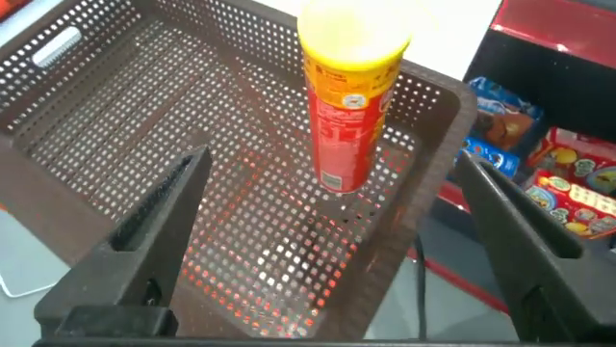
Estimate how far from the lens the spot at column 235, row 314 is.
31.5 centimeters or so.
Estimate the true distance between the spot at column 452, row 88 and the spot at column 235, row 314.
Best guess: 32.1 centimeters.
Quick one: depth of the spot at column 452, row 88?
It's about 32.9 centimeters away.
